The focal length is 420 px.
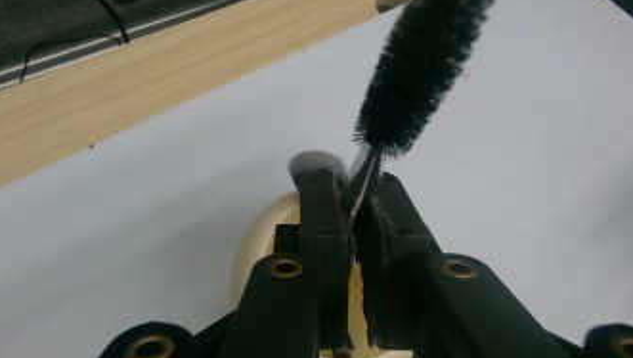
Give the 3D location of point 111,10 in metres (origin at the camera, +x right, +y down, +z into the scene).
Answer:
(-0.594, -0.489, 1.187)

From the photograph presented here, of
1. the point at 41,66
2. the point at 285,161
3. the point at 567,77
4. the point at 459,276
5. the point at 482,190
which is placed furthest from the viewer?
the point at 41,66

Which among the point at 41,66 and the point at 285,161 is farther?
the point at 41,66

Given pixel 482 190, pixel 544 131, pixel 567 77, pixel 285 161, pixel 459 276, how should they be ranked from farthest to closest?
1. pixel 567 77
2. pixel 544 131
3. pixel 482 190
4. pixel 285 161
5. pixel 459 276

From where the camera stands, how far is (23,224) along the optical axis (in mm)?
271

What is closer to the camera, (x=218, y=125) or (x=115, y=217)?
(x=115, y=217)

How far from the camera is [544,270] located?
1.082 ft

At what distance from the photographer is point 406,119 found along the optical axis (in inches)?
3.24

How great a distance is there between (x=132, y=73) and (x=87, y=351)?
0.230 meters

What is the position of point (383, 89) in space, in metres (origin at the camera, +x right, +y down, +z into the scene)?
(0.013, -0.018, 0.081)

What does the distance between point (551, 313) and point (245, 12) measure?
38.3 centimetres

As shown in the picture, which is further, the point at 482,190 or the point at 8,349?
the point at 482,190

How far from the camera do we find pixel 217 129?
13.00 inches

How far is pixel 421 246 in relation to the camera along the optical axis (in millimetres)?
82

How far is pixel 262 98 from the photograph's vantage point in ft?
1.154

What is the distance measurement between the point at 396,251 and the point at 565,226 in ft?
1.097

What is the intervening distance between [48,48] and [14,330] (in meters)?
1.130

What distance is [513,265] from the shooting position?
327mm

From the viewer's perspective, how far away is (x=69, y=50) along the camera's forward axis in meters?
1.129

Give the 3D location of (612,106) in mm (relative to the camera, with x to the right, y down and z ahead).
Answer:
(304, -75, 427)

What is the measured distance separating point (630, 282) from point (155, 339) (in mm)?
401

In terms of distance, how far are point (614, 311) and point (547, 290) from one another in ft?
0.186

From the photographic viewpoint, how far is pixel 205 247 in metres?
0.287
